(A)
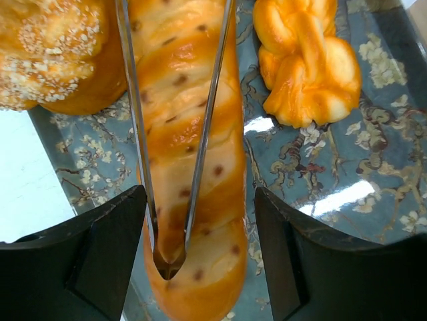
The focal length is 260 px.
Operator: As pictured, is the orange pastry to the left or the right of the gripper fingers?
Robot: right
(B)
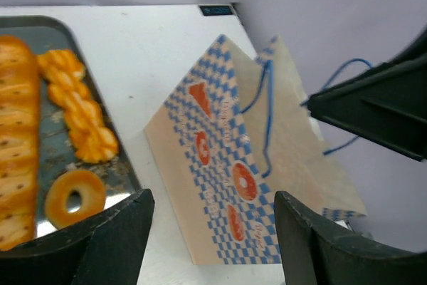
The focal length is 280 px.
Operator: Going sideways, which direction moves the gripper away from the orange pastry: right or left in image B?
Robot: right
